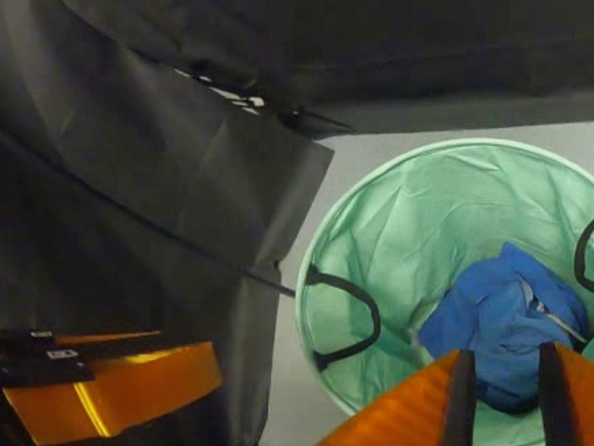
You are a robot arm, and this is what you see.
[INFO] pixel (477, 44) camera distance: 699 mm
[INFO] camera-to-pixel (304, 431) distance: 1136 mm
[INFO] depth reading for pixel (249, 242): 1198 mm
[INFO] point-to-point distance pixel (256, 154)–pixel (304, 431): 860 mm
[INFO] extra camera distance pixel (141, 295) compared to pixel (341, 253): 437 mm
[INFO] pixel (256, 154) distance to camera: 1141 mm
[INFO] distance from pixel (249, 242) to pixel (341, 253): 641 mm
